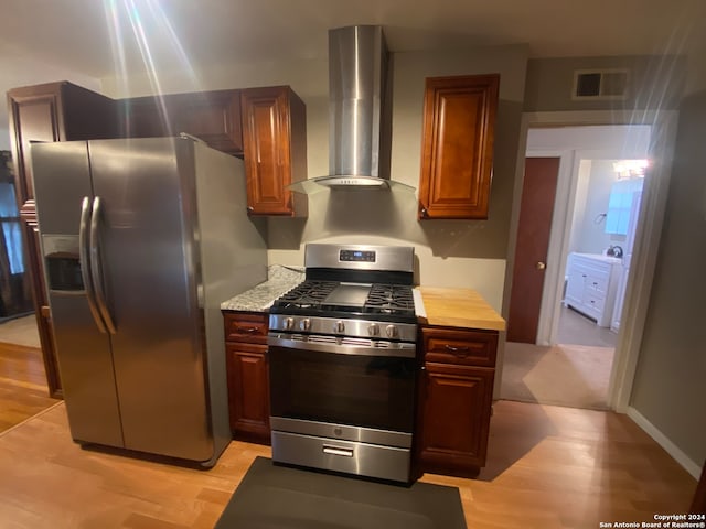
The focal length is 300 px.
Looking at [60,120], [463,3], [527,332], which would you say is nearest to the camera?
[463,3]

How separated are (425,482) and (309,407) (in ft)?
2.68

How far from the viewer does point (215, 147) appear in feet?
6.89

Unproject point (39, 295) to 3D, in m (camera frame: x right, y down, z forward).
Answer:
(-2.37, 0.24, 2.26)

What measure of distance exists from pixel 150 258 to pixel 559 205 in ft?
12.5

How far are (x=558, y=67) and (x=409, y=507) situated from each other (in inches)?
116

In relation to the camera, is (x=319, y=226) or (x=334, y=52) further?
(x=319, y=226)

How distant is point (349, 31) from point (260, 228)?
1427mm

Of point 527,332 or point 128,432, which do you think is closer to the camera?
point 128,432

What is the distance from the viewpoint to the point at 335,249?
7.40 feet

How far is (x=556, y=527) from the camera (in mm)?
1501

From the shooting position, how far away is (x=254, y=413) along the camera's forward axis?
6.31 ft

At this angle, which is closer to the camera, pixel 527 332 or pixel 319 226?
pixel 319 226

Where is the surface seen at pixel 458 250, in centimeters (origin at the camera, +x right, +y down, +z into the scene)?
(79, -10, 224)

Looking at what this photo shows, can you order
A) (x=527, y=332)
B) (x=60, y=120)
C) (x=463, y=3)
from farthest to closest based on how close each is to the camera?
(x=527, y=332)
(x=60, y=120)
(x=463, y=3)

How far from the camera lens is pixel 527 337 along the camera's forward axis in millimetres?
3590

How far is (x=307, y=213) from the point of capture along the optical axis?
2.35 m

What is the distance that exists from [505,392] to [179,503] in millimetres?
2514

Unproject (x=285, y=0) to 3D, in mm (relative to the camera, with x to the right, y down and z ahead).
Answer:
(-364, -1416, 1601)

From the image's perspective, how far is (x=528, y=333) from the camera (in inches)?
141

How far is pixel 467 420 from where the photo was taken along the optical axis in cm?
166

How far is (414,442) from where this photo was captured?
1.76 metres

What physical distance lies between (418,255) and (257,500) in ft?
5.96
